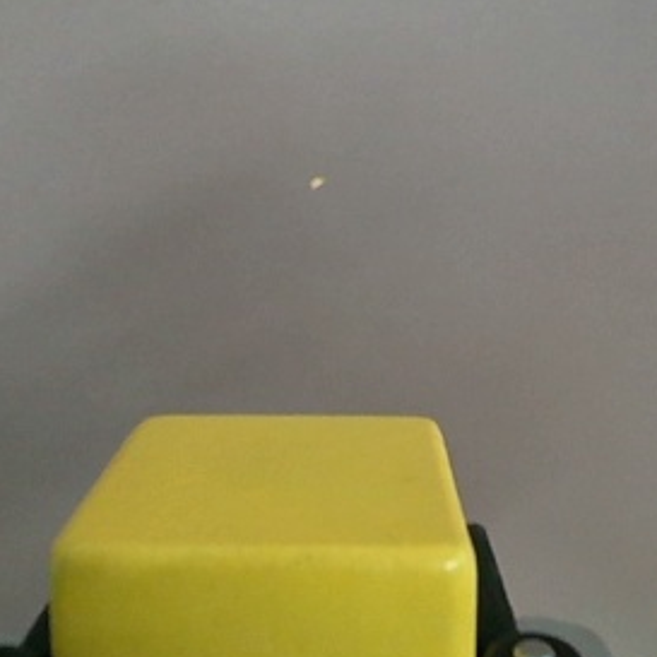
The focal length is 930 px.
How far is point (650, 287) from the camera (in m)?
0.456
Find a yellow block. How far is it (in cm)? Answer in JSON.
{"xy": [263, 576], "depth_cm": 10.4}
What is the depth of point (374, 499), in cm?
11.8
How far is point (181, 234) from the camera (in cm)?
43.0
